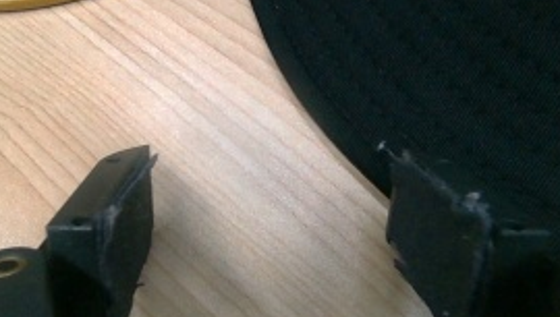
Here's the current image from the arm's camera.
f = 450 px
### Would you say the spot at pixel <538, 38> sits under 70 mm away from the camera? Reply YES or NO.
NO

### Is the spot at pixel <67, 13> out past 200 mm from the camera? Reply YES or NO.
NO

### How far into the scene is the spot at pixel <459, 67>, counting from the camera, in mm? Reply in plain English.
That's 119 mm.

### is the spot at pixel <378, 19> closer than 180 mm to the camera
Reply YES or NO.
YES

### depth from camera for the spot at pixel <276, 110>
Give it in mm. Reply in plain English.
The spot at pixel <276, 110> sits about 127 mm away.

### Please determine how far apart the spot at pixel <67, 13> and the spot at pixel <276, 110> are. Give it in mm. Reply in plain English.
Roughly 77 mm.

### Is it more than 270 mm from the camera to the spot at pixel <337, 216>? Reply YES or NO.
NO

